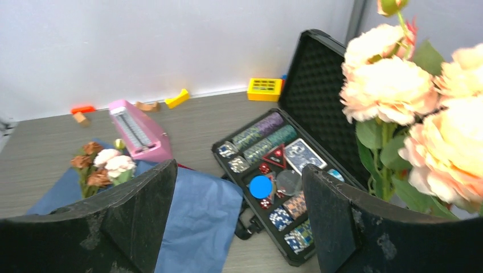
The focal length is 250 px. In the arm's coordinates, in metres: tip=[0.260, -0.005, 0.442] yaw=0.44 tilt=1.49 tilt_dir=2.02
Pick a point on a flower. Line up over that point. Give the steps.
Flower: pixel (389, 93)
Where the gripper would land: (274, 265)
Error right in the picture: about 0.124 m
Error up in the picture: about 0.079 m
Picture right, in the arm's axes = (cos(yaw), sin(yaw)) = (cos(0.44), sin(0.44)) = (0.905, 0.426)
Picture up, in the arm's axes = (-sin(yaw), cos(yaw)) = (-0.426, 0.905)
Move = error right * picture right + error up * picture up = 0.124 * (0.905, 0.426) + 0.079 * (-0.426, 0.905) = (0.079, 0.124) m
Target = tip + move = (0.260, -0.005) + (0.079, 0.124) = (0.339, 0.119) m
Distance to move = sqrt(0.079^2 + 0.124^2) = 0.147 m
Lined up to begin with (within 0.02 m)? 0.147 >= 0.02, so no
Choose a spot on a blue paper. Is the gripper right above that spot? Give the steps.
Blue paper: pixel (208, 196)
Where the gripper would land: (274, 265)
Error right in the picture: about -0.134 m
Error up in the picture: about 0.134 m
Picture right, in the arm's axes = (cos(yaw), sin(yaw)) = (cos(0.44), sin(0.44)) = (0.905, 0.426)
Picture up, in the arm's axes = (-sin(yaw), cos(yaw)) = (-0.426, 0.905)
Move = error right * picture right + error up * picture up = -0.134 * (0.905, 0.426) + 0.134 * (-0.426, 0.905) = (-0.178, 0.064) m
Target = tip + move = (0.260, -0.005) + (-0.178, 0.064) = (0.082, 0.059) m
Distance to move = sqrt((-0.178)^2 + 0.064^2) = 0.189 m
Lined up (within 0.02 m)? 0.189 >= 0.02, so no
